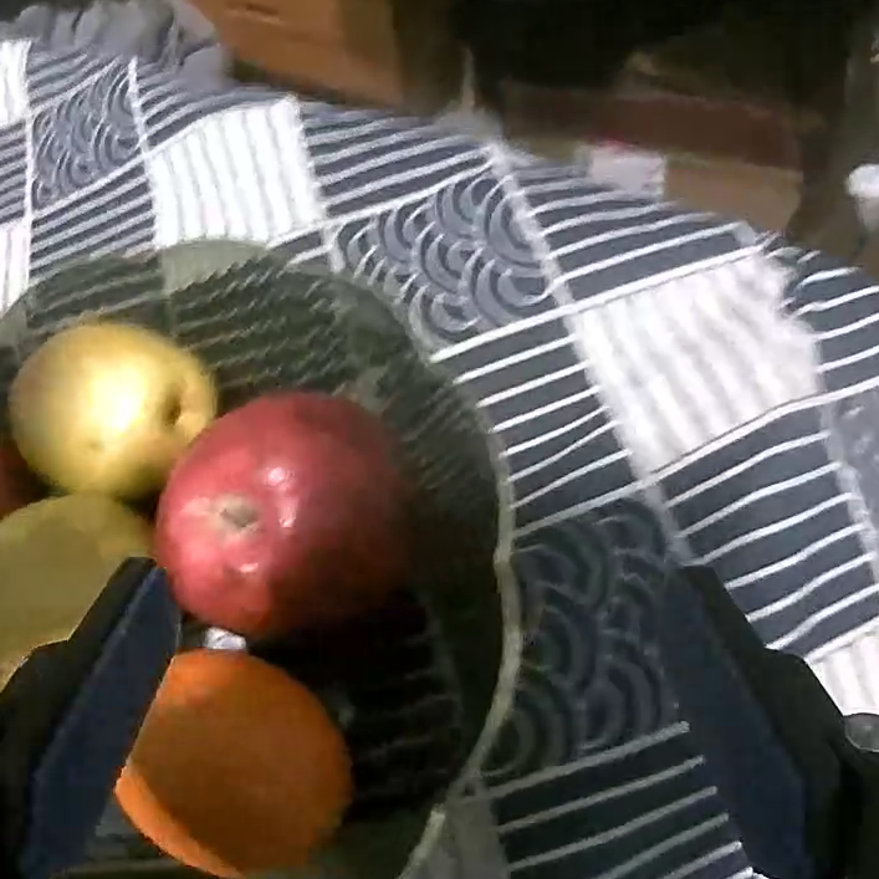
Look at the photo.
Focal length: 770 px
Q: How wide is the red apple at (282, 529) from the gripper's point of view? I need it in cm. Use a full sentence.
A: Edge to edge, the red apple at (282, 529) spans 7 cm.
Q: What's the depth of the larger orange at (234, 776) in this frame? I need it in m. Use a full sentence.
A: Relative to the camera, the larger orange at (234, 776) sits at a depth of 0.15 m.
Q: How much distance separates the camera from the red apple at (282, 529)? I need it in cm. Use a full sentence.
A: Relative to the camera, the red apple at (282, 529) sits at a depth of 18 cm.
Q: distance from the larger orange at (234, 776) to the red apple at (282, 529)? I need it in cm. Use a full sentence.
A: The estimated distance from the red apple at (282, 529) to the larger orange at (234, 776) is 6 cm.
